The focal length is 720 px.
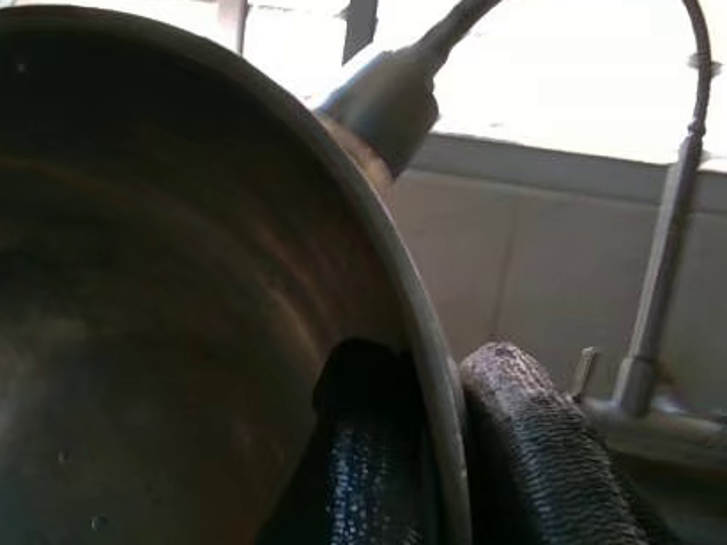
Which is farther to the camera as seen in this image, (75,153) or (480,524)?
(75,153)

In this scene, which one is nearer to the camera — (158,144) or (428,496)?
(428,496)

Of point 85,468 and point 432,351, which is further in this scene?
point 85,468

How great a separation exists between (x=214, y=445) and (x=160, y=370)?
17 millimetres

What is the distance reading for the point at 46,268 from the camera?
0.132 metres

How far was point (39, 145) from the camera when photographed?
0.388 ft

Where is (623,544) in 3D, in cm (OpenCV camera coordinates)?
(2.2, 2.3, 5.9)

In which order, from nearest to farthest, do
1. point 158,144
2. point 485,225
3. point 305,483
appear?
point 305,483, point 158,144, point 485,225

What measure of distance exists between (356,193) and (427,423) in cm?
2.6

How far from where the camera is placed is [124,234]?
5.04 inches

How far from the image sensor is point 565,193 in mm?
518

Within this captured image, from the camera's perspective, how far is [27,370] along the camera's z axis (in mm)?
133

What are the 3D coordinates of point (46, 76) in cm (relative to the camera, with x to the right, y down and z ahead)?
(-4.5, -2.8, 10.4)

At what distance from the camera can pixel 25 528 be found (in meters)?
0.127

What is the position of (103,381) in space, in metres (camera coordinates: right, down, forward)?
(-0.048, 0.020, 0.131)

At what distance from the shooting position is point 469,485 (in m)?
0.074

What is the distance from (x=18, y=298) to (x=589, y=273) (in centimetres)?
42.9

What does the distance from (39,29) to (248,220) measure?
3.9 cm

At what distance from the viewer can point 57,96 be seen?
108 mm

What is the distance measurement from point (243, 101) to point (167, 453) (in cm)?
6.8

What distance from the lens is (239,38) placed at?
62.1 centimetres

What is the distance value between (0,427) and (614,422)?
35.9 centimetres

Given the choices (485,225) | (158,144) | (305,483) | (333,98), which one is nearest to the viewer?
(305,483)
